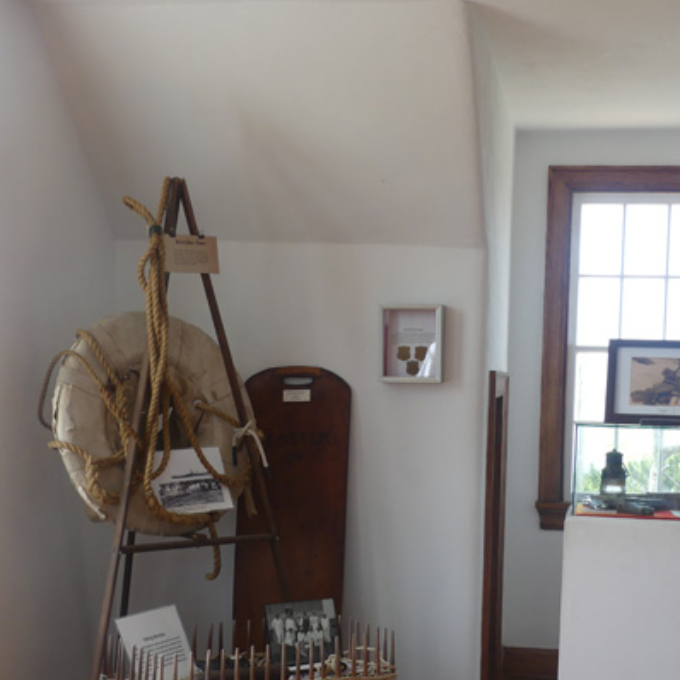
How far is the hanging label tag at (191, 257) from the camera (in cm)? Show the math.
Opposite edges: (164, 254), (218, 254)
Physical size ≈ 17.3 cm
Size in the image = 218 - 164 = 54 px
Focal length ≈ 1130 px
Distance from the camera = focal length · physical size / size in the image = 1130 · 17.3 / 54 = 362.0 cm
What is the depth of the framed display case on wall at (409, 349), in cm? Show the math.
Opposite edges: (414, 306), (413, 383)
Physical size ≈ 29.1 cm
Size in the image = √((414 - 413)² + (383 - 306)²) = 77 px
Distance from the camera = focal length · physical size / size in the image = 1130 · 29.1 / 77 = 427.1 cm
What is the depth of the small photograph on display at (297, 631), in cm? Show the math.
Opposite edges: (266, 631), (339, 631)
Physical size ≈ 24.4 cm
Size in the image = 339 - 266 = 73 px
Distance from the camera = focal length · physical size / size in the image = 1130 · 24.4 / 73 = 377.7 cm
